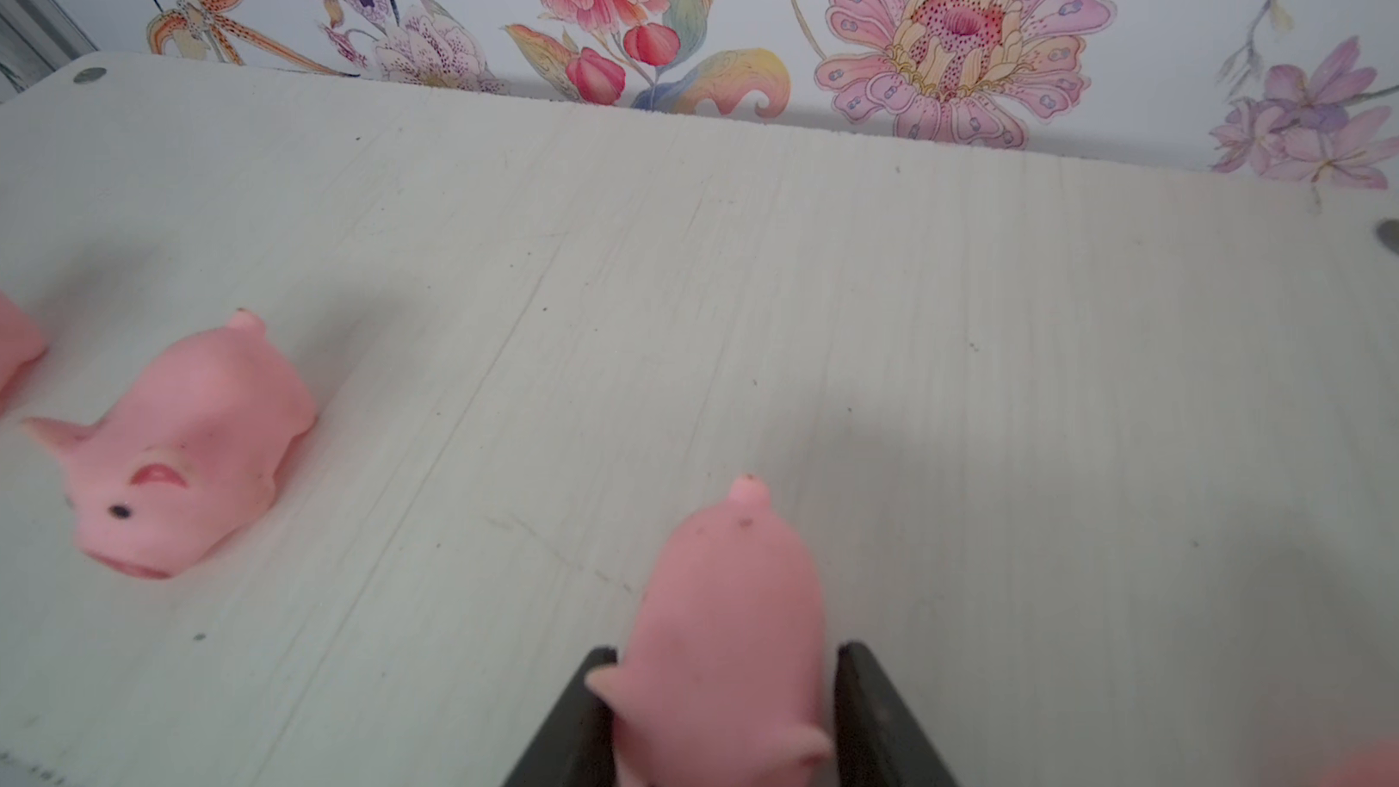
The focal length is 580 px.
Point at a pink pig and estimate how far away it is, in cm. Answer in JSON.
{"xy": [173, 465], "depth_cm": 10.3}
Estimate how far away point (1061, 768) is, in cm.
9.1
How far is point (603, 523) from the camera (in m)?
0.118
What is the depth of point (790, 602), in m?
0.086
